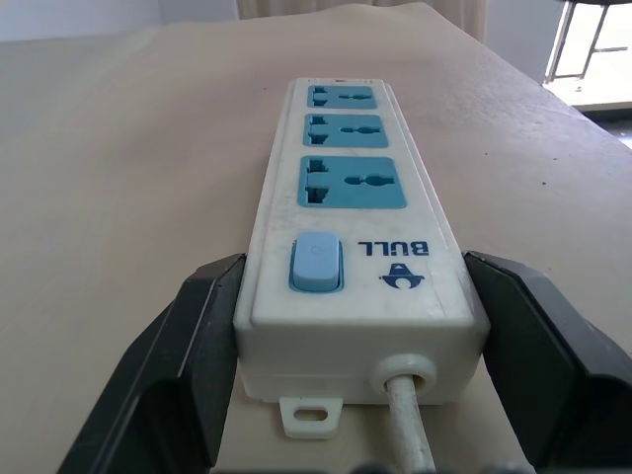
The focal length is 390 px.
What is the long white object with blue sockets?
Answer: A power strip
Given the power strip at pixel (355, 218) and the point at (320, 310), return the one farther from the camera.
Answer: the power strip at pixel (355, 218)
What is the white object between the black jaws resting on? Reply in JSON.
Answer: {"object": "power strip", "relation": "on", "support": "flat beige surface"}
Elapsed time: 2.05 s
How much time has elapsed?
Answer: 2.05 s
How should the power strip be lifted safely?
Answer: Grip its sides, don't pull the cord
